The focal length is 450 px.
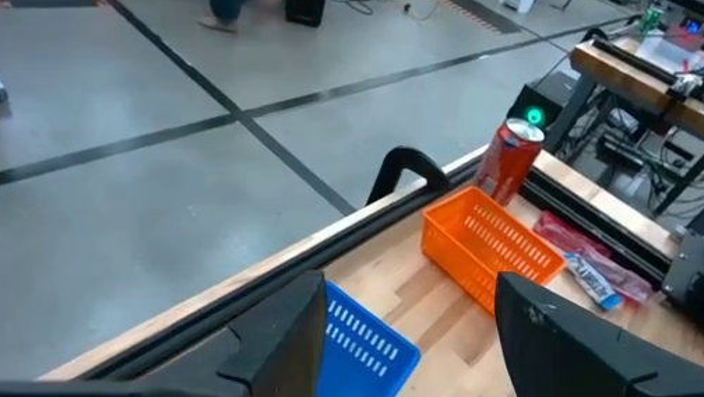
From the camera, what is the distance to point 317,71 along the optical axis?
283.7cm

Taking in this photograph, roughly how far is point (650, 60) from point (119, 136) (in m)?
2.063

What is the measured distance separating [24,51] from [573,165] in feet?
9.473

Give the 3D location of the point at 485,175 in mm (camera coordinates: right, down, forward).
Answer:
(191, -33, 639)

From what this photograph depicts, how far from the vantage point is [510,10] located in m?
5.091

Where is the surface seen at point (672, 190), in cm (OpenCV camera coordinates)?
(181.9, -4.5, 246.3)

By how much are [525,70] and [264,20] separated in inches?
87.40

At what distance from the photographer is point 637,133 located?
261.1cm

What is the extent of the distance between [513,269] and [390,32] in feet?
11.285

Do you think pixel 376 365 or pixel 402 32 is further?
pixel 402 32

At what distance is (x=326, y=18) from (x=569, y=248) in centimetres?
328.7

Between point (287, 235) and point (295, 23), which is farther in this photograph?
point (295, 23)

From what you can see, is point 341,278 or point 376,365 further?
point 341,278

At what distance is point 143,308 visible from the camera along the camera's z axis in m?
1.359

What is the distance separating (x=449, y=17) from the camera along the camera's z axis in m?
4.448

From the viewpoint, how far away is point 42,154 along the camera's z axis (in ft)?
5.682

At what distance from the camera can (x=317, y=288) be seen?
9.3 centimetres

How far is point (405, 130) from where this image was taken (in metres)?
2.570

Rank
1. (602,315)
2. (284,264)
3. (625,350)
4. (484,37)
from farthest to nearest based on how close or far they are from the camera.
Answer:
(484,37), (602,315), (284,264), (625,350)

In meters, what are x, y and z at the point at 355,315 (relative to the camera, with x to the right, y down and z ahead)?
(0.003, 0.105, 0.403)

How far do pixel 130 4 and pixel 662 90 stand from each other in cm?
288.0

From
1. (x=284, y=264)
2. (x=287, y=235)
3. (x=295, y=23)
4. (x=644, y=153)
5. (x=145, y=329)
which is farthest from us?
(x=295, y=23)

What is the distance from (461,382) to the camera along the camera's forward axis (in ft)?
1.417
